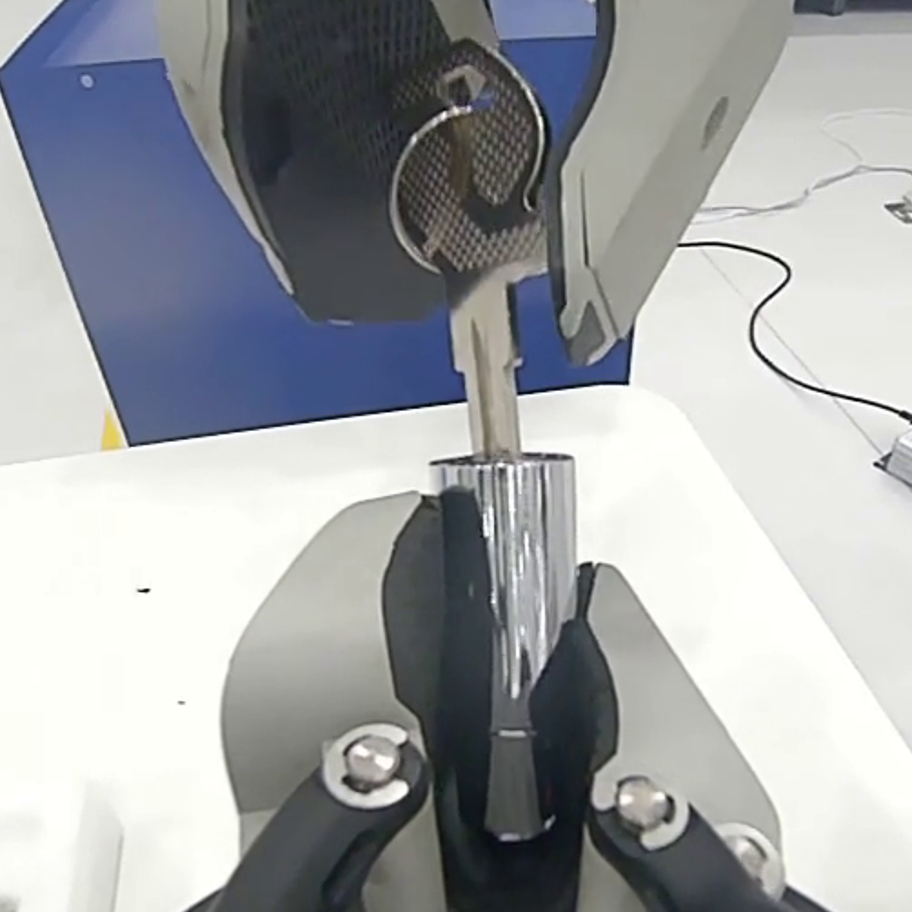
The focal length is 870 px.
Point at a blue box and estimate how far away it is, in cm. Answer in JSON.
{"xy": [198, 344], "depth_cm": 62.1}
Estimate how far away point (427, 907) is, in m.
0.093
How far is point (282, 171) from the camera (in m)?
0.099
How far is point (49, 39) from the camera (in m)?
0.545
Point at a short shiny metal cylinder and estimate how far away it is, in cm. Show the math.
Pixel: (522, 496)
Edge pixels: (502, 456), (520, 838)
Span in pixels = sqrt((520 - 502)**2 + (838 - 456)**2) = 382 px
Physical span ~ 4.7 cm
Distance from the camera = focal length * physical span / span in pixels = 870 * 4.7 / 382 = 10.7 cm
